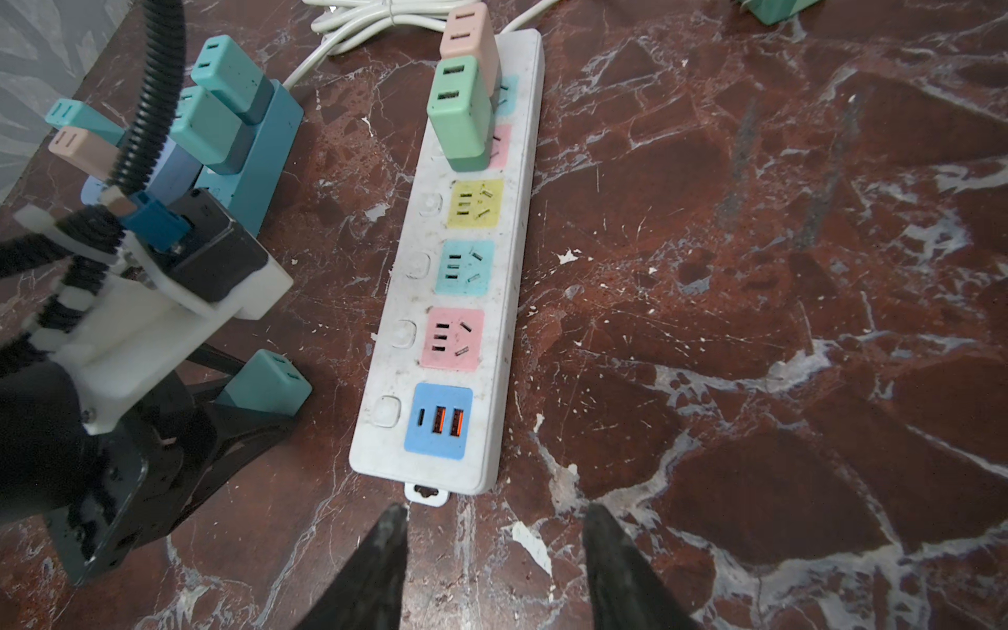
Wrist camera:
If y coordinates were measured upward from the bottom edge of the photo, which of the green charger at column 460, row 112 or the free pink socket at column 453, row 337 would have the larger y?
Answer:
the green charger
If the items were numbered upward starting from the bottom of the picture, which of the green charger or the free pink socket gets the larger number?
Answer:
the green charger
